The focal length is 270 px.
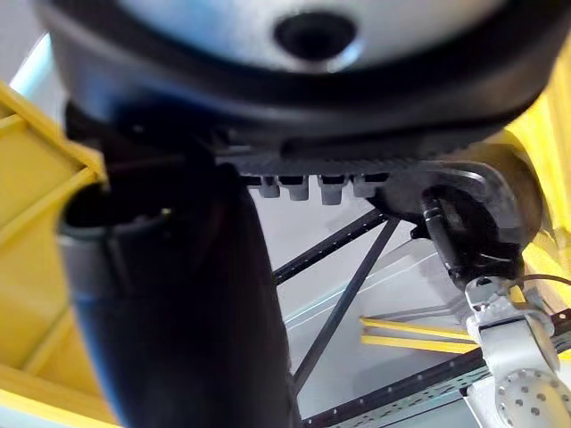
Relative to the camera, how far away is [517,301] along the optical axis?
27.3 centimetres

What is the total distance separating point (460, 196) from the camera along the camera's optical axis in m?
0.31

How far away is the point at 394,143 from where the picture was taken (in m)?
0.06

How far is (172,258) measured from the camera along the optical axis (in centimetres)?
4.6

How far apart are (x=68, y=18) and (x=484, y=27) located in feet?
0.22

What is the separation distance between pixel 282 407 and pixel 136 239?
0.05m

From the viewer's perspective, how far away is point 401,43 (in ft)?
0.15

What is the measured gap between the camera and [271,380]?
6.1 centimetres

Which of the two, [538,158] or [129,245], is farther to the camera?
[538,158]

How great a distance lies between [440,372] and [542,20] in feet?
1.89

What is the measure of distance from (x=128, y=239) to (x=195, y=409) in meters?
0.04

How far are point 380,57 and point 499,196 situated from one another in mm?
288

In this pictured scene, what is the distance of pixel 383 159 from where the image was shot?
0.07 meters

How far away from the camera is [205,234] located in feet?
0.15

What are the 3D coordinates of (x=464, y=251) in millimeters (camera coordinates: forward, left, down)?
(305, -197, 36)

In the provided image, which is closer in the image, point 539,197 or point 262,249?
point 262,249

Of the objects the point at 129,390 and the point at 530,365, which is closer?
the point at 129,390

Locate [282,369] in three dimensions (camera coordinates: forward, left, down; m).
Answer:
(0.066, 0.002, 0.037)

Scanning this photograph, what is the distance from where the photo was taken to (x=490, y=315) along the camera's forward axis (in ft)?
0.87

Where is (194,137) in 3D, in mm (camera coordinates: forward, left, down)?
(55, 20, -17)

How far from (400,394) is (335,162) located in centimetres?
59.3
